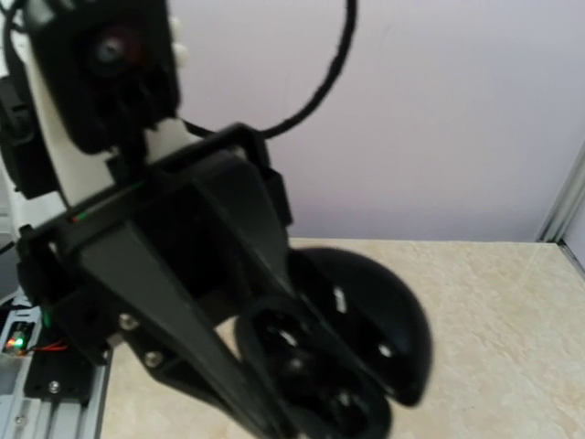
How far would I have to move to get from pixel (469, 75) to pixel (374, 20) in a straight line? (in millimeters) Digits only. 165
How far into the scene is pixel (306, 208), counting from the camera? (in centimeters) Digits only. 72.8
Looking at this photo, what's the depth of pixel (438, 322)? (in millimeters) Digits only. 581
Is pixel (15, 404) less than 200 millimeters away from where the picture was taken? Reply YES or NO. NO.
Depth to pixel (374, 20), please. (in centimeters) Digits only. 55.3
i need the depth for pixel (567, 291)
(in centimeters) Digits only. 66.2
